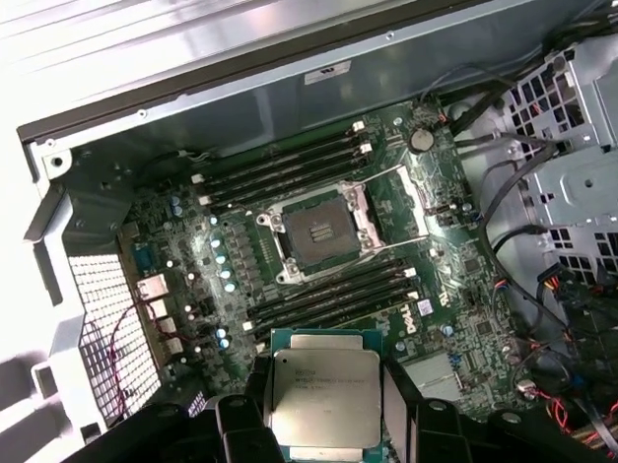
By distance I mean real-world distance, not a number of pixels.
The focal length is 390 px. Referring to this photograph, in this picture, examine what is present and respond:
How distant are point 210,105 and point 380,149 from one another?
0.189 m

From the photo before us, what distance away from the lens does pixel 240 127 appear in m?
0.292

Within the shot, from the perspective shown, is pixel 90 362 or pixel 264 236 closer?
pixel 90 362

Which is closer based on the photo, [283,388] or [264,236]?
[283,388]

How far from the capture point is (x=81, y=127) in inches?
7.92

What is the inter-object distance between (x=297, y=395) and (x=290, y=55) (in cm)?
16.5

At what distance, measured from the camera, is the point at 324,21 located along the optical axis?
1.252 feet

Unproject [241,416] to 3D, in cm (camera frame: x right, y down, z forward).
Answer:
(-1.7, 4.8, 9.9)

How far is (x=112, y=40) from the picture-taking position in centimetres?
37.6

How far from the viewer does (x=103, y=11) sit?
1.237 ft

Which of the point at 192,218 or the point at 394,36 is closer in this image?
the point at 394,36

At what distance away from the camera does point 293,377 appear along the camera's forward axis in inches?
5.89

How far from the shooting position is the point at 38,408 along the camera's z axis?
35.3 cm

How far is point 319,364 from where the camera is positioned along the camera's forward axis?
0.150 m

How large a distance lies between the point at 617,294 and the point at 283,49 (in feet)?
0.939

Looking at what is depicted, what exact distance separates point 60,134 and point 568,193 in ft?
1.065

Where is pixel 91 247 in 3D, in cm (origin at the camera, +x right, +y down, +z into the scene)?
(-15.5, 1.2, 27.5)
